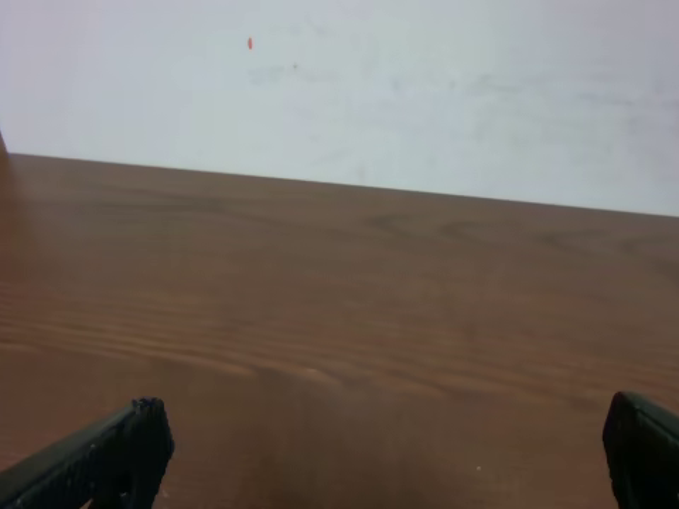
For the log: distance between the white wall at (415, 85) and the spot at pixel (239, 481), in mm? 462mm.
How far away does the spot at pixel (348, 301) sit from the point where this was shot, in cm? 40.9cm.
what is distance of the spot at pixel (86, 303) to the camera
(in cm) 40.2cm.
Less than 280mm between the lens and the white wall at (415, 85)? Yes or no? No.
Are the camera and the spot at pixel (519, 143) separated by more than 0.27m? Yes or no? Yes.
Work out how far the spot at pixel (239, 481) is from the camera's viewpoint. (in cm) 26.4cm.
